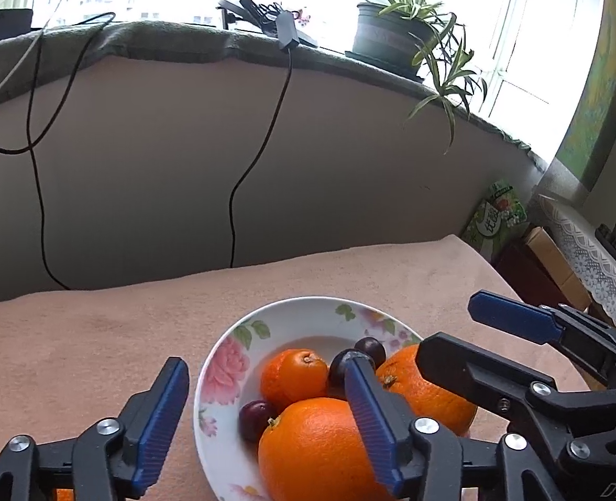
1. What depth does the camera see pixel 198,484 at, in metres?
0.131
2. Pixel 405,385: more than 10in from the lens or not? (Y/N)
N
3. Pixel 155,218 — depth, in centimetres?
34.8
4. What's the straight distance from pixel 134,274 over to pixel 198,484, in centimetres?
31.4
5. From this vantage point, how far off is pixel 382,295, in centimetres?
30.7
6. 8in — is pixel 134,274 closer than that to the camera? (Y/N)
N
